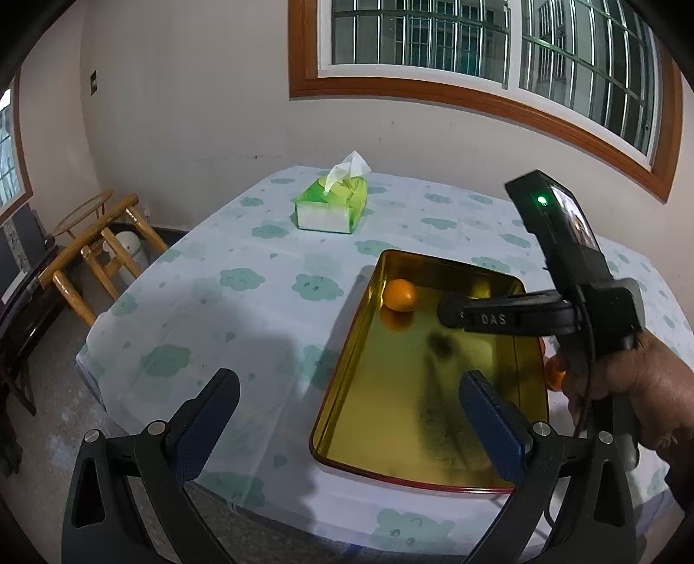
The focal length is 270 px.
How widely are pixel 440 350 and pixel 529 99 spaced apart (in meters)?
0.927

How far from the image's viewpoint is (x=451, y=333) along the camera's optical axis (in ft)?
0.900

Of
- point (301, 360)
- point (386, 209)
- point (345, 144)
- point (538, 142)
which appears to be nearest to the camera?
point (301, 360)

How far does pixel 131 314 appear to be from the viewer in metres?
0.283

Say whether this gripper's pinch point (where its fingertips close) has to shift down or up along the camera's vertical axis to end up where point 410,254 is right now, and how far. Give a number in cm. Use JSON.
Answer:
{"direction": "up", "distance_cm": 8.0}

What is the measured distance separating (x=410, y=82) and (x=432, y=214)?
1.683 ft

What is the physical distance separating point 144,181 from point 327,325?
1.809 meters

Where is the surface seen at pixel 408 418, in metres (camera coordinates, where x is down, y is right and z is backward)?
(0.107, 0.051, -0.207)

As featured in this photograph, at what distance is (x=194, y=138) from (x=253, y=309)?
46.94 inches

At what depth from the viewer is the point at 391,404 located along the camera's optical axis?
0.217m

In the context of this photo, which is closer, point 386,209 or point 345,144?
point 386,209

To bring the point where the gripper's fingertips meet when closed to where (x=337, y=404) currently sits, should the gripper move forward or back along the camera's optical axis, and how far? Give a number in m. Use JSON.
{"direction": "forward", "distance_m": 0.082}

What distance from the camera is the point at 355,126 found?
30.52 inches

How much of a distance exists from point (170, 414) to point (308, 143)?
944 millimetres

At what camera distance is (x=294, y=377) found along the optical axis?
23.8 centimetres

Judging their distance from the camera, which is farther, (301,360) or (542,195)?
(301,360)

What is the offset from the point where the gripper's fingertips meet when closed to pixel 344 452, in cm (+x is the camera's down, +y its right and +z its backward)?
(9.1, -0.3, -5.5)

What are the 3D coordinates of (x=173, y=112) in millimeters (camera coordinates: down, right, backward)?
(-912, -879, -891)

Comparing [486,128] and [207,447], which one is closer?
[207,447]

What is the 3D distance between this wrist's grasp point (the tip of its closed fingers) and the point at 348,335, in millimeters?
82

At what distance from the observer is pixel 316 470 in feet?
0.573

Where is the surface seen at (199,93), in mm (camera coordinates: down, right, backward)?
(-902, -669, -806)

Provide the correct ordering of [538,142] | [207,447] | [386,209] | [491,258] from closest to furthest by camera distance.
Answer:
[207,447] → [491,258] → [386,209] → [538,142]

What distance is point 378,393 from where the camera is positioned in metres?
0.225

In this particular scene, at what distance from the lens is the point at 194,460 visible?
6.3 cm

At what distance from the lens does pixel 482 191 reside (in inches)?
30.04

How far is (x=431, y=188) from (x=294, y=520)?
0.667 meters
